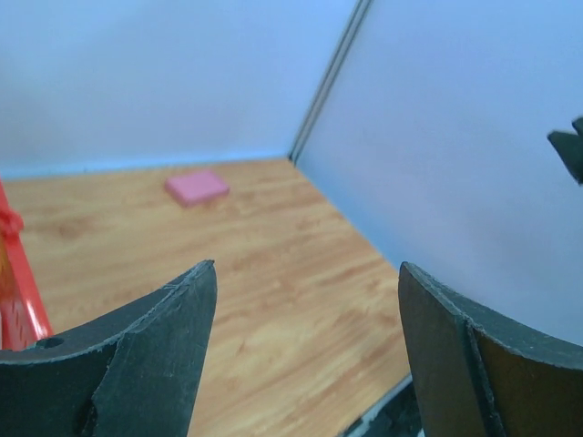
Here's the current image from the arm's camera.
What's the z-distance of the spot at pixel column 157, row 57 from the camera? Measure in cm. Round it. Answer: 81 cm.
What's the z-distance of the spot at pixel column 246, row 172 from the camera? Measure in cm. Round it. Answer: 110 cm.
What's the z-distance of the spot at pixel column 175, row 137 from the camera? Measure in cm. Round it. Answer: 97 cm.
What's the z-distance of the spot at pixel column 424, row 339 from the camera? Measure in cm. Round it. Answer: 11 cm.
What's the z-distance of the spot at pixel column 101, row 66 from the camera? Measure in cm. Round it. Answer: 76 cm.
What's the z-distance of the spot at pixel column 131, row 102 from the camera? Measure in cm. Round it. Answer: 85 cm.
